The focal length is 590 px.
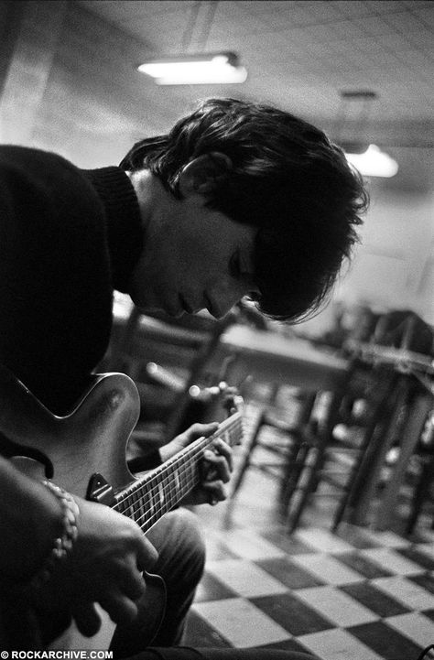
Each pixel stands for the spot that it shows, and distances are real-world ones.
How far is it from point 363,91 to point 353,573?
137 inches

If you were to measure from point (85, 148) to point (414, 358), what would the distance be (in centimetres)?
430

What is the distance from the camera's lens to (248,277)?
101 centimetres

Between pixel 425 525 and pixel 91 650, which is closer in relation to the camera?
pixel 91 650

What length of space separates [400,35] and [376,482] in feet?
7.72

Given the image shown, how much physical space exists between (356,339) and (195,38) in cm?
358

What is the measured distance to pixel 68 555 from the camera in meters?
0.64

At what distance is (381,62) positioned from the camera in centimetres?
370

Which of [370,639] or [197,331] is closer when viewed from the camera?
[370,639]

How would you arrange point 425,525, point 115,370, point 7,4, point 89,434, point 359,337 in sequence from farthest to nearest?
1. point 359,337
2. point 7,4
3. point 425,525
4. point 115,370
5. point 89,434

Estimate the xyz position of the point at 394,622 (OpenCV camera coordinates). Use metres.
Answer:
(0.38, 0.63, 1.27)

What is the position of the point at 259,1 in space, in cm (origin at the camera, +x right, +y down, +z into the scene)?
(33, -256, 458)

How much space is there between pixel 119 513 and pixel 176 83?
15.5ft

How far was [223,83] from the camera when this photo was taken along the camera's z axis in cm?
488

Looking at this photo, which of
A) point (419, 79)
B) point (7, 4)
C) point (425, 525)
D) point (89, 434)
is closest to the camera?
point (89, 434)

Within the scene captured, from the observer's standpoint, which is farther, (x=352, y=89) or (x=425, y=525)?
(x=352, y=89)

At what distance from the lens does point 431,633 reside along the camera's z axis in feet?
3.15

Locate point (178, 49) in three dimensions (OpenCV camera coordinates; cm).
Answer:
(-38, -272, 572)

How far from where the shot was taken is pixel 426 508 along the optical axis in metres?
3.93

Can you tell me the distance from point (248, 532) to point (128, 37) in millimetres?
5039

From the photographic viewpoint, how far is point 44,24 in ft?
17.5

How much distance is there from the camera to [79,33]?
564 centimetres

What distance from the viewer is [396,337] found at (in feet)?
15.3
